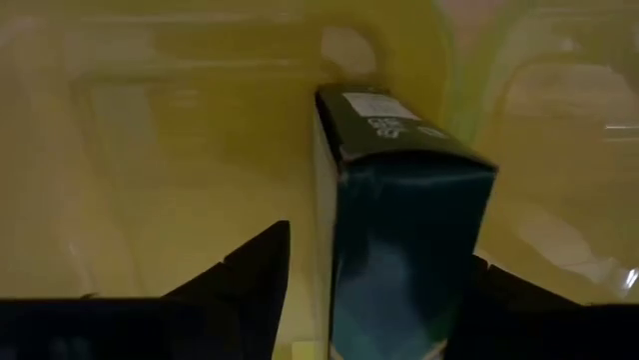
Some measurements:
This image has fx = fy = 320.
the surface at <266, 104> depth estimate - 11.6 centimeters
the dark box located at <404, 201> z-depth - 5.9 centimeters
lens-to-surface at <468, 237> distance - 6.3 centimeters
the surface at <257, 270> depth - 7.0 centimeters
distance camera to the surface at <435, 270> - 6.6 centimeters
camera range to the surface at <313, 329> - 16.4 centimeters
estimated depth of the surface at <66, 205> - 13.8 centimeters
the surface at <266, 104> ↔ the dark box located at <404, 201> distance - 7.4 centimeters
